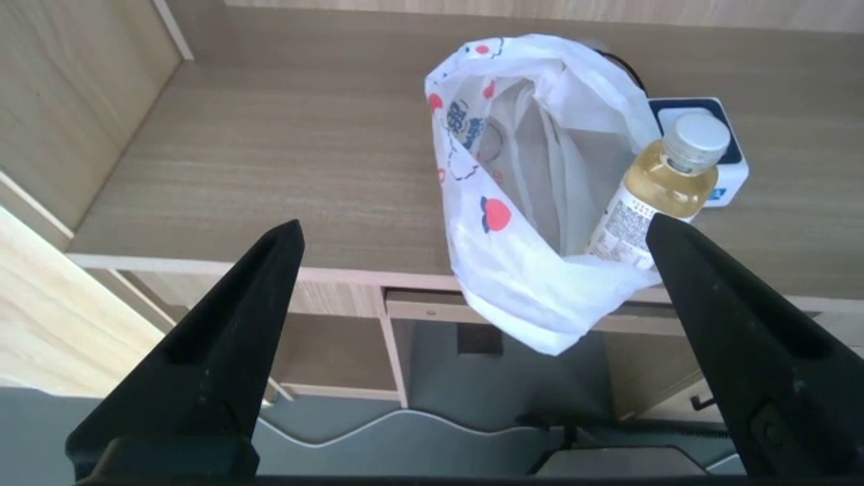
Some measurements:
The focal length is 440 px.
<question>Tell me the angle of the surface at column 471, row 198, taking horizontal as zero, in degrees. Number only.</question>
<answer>51</answer>
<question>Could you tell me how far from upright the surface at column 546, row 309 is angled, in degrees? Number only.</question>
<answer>14</answer>
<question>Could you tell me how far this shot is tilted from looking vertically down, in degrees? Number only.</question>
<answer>34</answer>
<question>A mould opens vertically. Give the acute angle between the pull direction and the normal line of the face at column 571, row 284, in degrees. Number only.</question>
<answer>58</answer>
